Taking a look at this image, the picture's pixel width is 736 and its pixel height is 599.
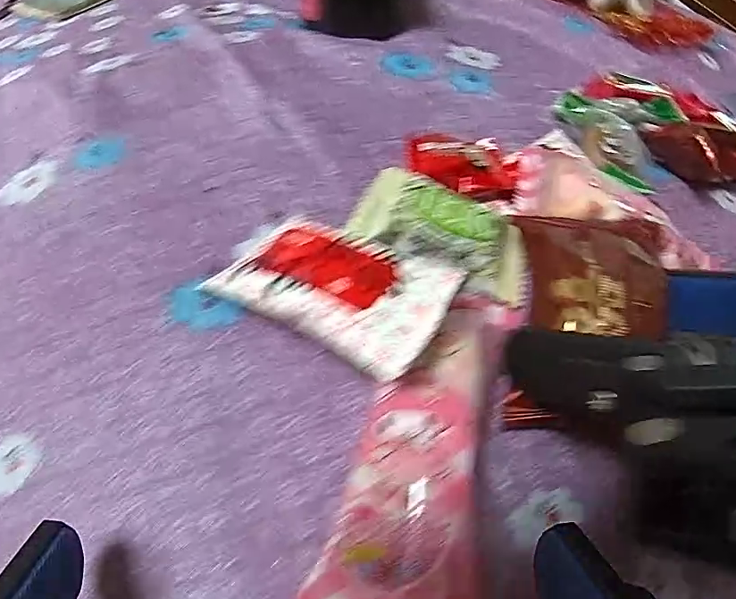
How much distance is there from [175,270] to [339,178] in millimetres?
69

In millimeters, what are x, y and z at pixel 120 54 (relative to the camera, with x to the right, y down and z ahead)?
(-128, -136, 253)

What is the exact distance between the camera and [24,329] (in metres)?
0.144

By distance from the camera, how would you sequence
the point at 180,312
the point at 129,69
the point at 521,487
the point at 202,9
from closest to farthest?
the point at 521,487 < the point at 180,312 < the point at 129,69 < the point at 202,9

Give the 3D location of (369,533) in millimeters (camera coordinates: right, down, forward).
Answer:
(1, 48, 106)

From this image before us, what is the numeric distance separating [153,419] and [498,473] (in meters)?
0.090

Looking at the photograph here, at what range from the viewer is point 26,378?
13.4 centimetres

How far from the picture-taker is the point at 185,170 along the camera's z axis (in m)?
0.193

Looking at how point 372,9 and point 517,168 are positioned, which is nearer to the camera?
point 517,168

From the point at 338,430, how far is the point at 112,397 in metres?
0.062

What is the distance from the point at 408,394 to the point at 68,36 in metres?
0.309

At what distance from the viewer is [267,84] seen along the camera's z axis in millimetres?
231

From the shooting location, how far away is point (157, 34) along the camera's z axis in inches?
10.59

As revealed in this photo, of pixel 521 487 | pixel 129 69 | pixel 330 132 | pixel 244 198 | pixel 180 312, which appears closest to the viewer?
pixel 521 487

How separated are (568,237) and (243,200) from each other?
10.8 centimetres

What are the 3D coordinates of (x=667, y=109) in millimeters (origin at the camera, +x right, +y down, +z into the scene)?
(150, -97, 233)

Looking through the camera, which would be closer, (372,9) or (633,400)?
(633,400)

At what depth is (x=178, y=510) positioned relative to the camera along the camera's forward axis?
118 mm

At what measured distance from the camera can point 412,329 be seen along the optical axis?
127 mm

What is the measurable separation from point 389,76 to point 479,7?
0.107 meters

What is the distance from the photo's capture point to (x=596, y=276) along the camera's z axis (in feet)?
0.496

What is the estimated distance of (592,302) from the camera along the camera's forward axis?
147 mm
